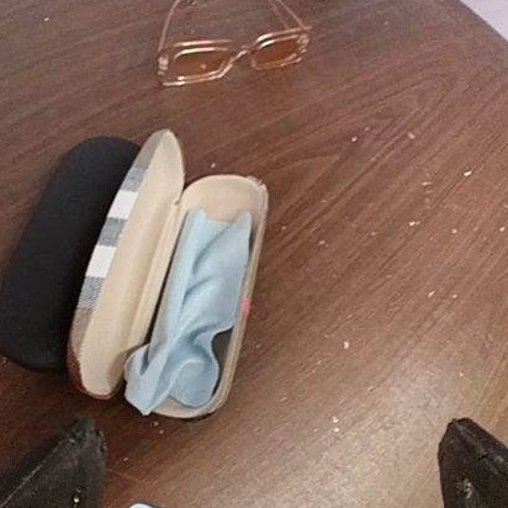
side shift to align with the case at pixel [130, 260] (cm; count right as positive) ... -7.4
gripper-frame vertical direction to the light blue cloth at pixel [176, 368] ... down
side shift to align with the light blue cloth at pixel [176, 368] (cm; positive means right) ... -5.2
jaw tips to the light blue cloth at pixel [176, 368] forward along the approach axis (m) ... 0.103
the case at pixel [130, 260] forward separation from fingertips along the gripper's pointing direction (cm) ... 11.9
